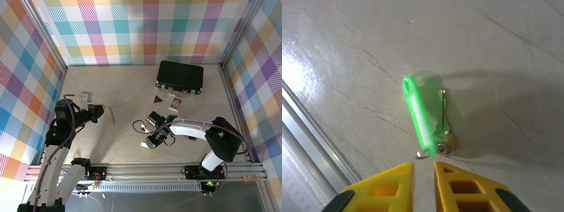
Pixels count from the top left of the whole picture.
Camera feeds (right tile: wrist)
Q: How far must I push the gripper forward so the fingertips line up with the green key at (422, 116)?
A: roughly 2.0 cm
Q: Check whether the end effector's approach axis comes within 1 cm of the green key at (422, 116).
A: no
